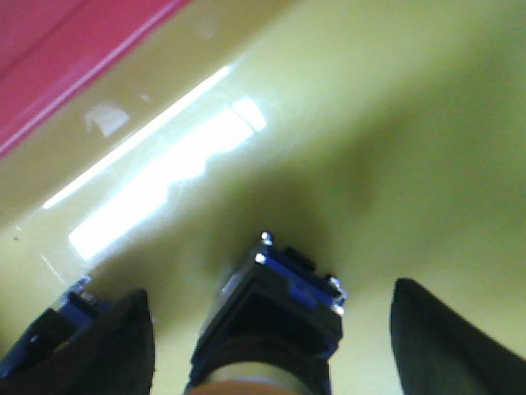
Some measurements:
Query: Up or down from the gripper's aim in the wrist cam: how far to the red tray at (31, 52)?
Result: Up by 0.060 metres.
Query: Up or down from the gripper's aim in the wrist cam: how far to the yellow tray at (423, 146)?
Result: Up by 0.034 metres.
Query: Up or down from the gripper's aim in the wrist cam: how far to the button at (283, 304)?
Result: Up by 0.002 metres.
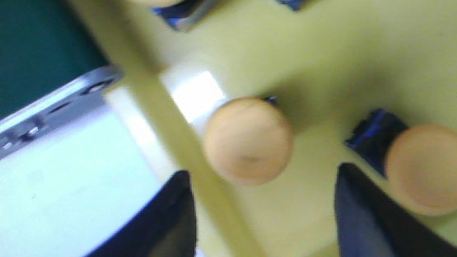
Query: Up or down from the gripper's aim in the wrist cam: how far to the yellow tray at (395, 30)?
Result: Up by 0.016 metres.
